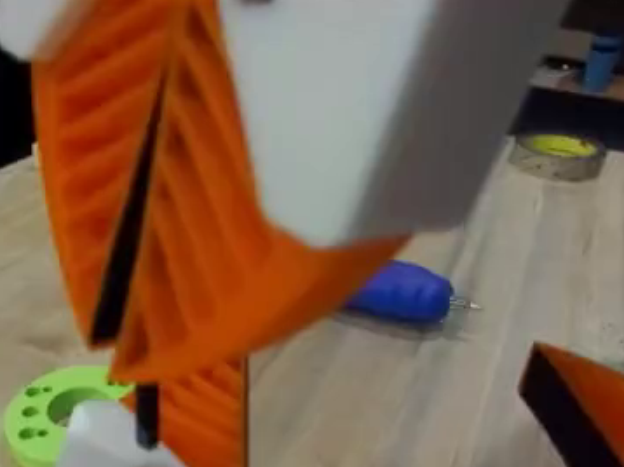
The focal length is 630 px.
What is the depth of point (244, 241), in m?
0.106
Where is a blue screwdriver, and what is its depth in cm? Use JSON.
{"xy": [398, 295], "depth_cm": 48.0}
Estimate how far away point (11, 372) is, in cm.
45.0
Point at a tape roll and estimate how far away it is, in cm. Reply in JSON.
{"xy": [556, 152], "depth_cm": 76.0}
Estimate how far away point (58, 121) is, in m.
0.140
